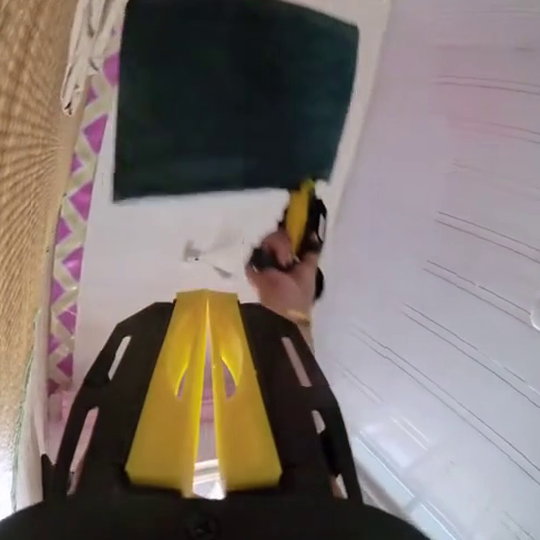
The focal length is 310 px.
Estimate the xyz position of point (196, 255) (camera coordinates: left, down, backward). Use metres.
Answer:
(0.549, -0.112, -2.320)

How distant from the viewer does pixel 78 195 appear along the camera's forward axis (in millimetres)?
1675

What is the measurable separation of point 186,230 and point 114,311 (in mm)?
804

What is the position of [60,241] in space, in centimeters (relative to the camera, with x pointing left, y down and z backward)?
(131.7, -20.4, -168.8)

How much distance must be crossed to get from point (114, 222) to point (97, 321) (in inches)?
29.56

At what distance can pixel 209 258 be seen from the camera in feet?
7.841

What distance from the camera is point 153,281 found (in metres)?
2.189

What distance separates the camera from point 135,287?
2.123 m

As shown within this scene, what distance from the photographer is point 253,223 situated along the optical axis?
2.491m

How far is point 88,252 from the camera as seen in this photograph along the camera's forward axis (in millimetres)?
1837

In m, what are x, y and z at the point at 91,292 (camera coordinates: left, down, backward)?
(1.234, 0.145, -1.933)

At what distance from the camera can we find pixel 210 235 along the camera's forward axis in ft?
7.632

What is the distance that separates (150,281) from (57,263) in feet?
2.263

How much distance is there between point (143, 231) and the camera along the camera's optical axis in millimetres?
2023

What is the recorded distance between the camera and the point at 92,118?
1563mm
